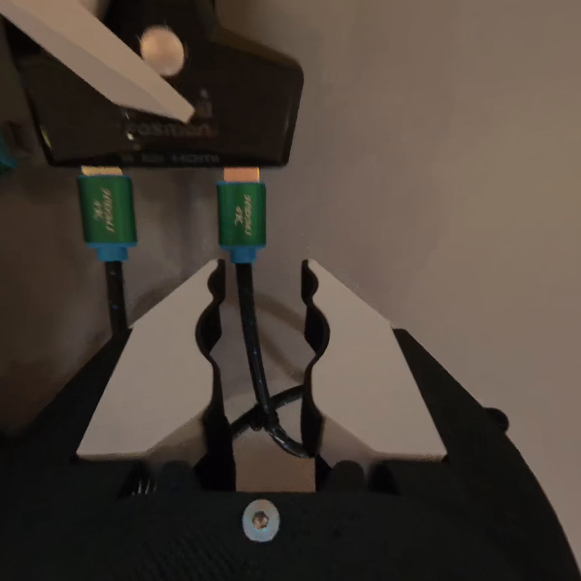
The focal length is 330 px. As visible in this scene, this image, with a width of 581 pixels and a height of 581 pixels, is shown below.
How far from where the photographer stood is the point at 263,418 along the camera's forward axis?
0.171m

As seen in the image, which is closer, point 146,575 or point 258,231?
point 146,575

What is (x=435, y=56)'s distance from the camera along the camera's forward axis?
0.175 m

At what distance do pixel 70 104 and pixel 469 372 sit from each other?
23.9cm

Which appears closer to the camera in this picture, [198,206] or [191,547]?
[191,547]

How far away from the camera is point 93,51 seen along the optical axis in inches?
3.67

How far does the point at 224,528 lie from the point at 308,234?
6.19 inches

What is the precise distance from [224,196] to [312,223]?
7.1cm

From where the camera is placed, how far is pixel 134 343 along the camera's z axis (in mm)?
86

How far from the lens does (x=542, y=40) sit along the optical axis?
0.177 meters

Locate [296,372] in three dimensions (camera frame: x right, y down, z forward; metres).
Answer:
(0.003, 0.051, 0.206)

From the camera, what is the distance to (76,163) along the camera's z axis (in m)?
0.110

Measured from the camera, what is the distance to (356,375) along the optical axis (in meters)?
0.081

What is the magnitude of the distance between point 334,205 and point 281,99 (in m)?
0.072

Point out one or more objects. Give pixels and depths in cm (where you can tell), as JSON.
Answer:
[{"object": "plugs", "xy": [240, 214], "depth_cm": 12.9}, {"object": "switch", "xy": [245, 101], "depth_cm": 12.2}, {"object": "pale round button", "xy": [163, 51], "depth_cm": 11.2}, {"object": "worktop", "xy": [468, 152], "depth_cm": 18.5}, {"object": "cables", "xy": [251, 323]}]

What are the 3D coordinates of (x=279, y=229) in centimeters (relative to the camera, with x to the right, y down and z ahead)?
(-0.7, -3.4, 18.8)

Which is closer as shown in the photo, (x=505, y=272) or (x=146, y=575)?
(x=146, y=575)

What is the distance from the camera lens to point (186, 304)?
0.334 feet
